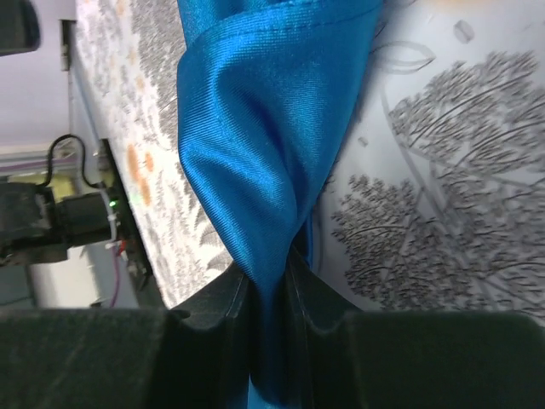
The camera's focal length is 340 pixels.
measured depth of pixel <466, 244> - 9.4 cm
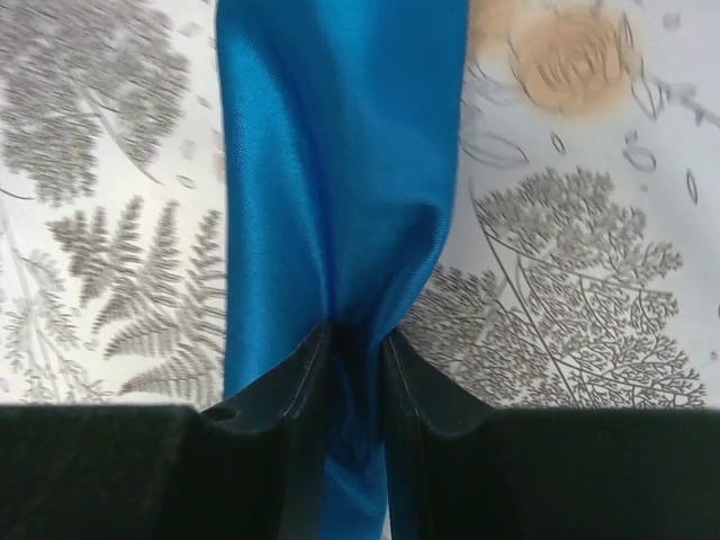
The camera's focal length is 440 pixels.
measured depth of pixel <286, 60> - 12.6 cm
